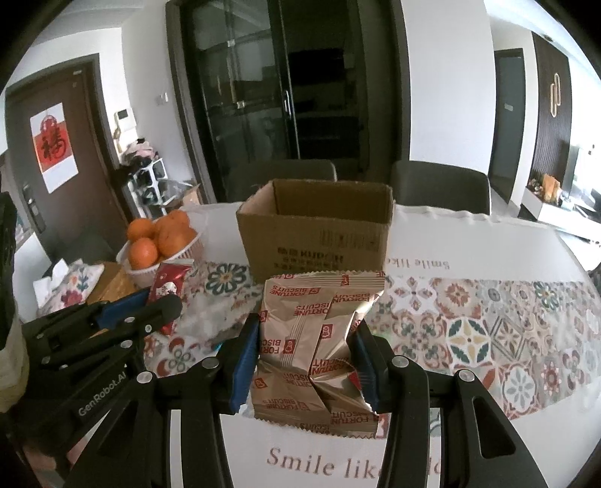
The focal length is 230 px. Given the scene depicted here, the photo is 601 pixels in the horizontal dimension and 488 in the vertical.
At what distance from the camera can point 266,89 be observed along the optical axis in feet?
4.040

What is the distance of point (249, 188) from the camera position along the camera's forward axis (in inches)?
28.95

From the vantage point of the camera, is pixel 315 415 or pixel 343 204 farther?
pixel 343 204

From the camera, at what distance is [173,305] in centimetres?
13.6

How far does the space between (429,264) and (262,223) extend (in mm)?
343

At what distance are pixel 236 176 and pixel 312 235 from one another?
534mm

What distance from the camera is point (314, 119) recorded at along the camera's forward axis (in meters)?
1.413

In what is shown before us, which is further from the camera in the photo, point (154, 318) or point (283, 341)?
point (154, 318)

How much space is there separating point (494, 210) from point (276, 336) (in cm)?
297.8

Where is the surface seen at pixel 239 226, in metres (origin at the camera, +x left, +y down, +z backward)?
(0.105, -0.053, -0.362)

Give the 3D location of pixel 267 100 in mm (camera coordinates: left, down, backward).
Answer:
(244, -1069, -1282)

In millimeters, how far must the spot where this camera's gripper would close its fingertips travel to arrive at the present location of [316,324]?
34

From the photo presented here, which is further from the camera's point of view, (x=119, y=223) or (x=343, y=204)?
(x=119, y=223)

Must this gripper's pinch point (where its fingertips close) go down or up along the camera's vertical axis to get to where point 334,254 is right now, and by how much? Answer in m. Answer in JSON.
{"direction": "up", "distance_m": 0.042}

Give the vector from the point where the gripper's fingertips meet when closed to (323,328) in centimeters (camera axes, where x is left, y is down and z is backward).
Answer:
(-0.7, -0.7, 3.4)

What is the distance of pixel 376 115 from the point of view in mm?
1311

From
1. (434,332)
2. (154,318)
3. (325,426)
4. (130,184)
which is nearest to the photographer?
(325,426)

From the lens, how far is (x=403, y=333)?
32.5 centimetres

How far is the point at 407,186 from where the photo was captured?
0.644 meters

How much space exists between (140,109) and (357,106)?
70.10 inches

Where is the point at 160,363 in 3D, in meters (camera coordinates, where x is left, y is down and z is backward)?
(0.247, 0.181, -0.313)

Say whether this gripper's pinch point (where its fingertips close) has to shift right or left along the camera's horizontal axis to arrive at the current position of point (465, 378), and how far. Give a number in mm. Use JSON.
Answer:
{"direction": "right", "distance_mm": 55}

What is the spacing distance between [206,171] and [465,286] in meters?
1.891

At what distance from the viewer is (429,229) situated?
0.525m

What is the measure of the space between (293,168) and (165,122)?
1.505 m

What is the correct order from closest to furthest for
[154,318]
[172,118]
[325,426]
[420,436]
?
[420,436] → [325,426] → [154,318] → [172,118]

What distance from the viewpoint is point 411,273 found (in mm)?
420
